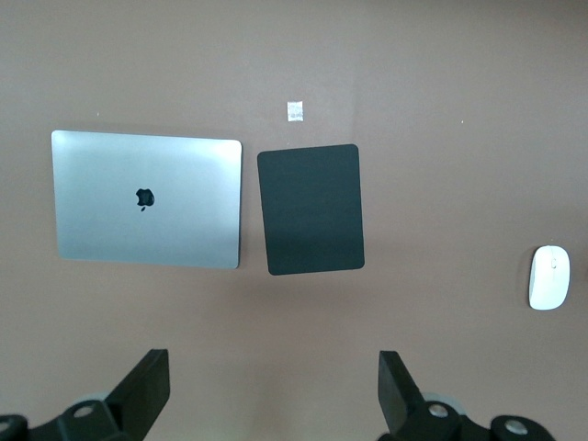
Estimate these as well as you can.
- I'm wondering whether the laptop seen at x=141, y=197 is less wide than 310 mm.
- Yes
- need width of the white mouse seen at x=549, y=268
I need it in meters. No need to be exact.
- Maybe 0.06 m.
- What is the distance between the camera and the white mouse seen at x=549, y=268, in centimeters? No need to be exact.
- Around 58 cm.
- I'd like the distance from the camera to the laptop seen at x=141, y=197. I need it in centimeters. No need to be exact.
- Looks like 58 cm.
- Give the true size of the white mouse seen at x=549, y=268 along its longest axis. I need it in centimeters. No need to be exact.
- About 11 cm, I think.
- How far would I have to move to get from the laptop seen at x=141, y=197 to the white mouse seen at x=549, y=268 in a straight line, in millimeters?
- Straight line: 679 mm.
